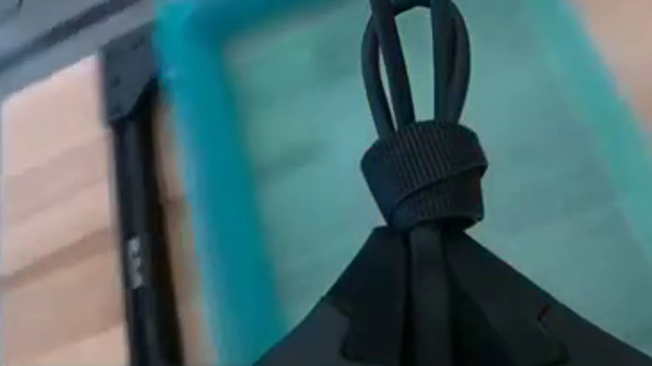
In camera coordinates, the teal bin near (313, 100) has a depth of 33.3 centimetres.
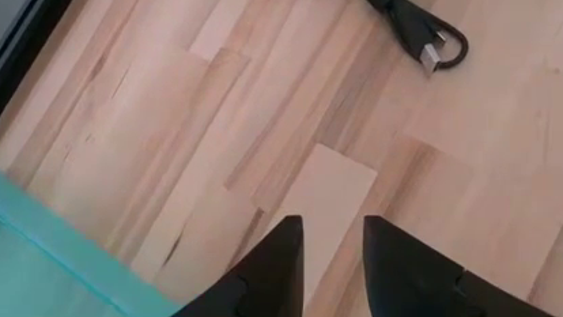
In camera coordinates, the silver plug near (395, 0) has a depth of 25.8 centimetres.
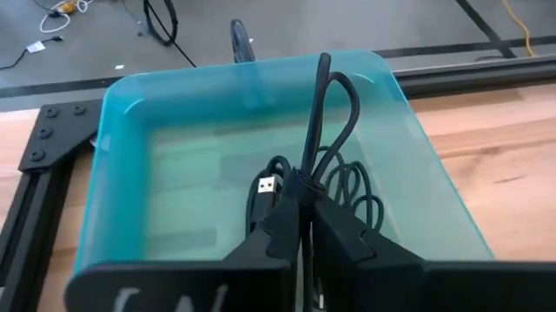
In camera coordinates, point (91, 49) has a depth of 162.0 centimetres.
